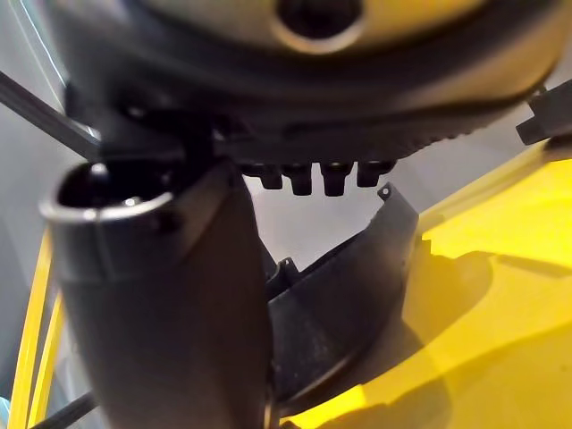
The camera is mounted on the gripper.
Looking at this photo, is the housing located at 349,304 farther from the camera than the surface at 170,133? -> yes
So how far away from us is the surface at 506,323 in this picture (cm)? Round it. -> 11 centimetres
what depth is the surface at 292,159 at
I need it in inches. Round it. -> 3 inches
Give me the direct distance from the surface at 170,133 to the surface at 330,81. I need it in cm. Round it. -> 3 centimetres
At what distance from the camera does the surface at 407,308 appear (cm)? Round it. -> 15 centimetres
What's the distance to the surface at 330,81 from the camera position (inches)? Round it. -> 2 inches
